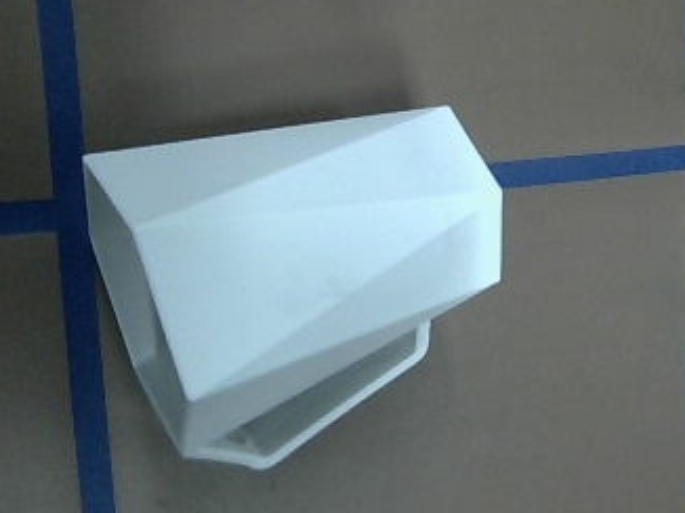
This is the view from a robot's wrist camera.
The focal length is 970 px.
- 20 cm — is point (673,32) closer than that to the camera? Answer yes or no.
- no
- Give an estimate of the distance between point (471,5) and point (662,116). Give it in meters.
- Somewhere around 0.093 m.
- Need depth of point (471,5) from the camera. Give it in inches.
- Depth: 13.3 in.
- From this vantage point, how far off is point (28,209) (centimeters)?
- The depth is 30.0 cm.
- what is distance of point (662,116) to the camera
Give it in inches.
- Estimated at 14.6 in.
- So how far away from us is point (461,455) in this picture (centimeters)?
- Approximately 35.9 cm.
